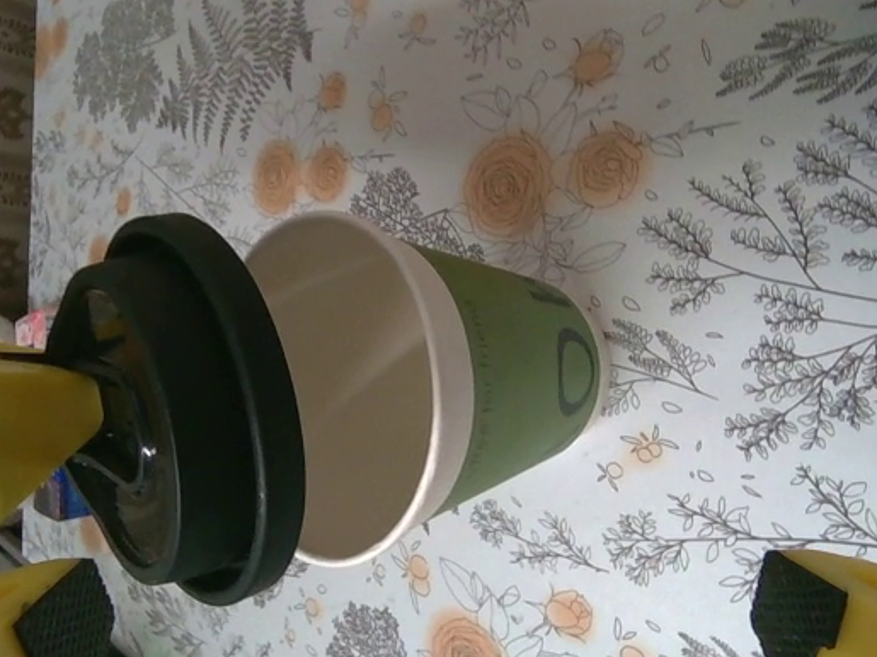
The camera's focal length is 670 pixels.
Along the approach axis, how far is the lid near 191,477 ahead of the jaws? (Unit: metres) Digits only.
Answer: 0.029
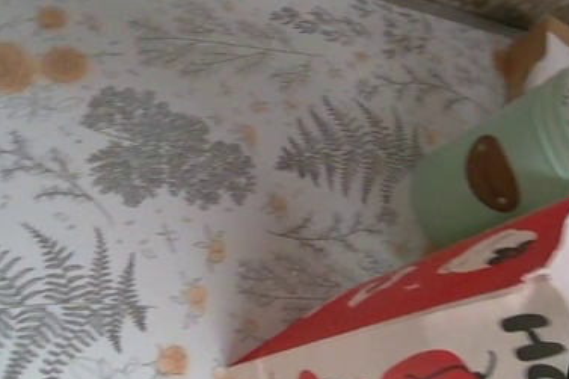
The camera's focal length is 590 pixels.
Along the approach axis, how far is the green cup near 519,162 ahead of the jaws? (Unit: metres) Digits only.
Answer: 0.293
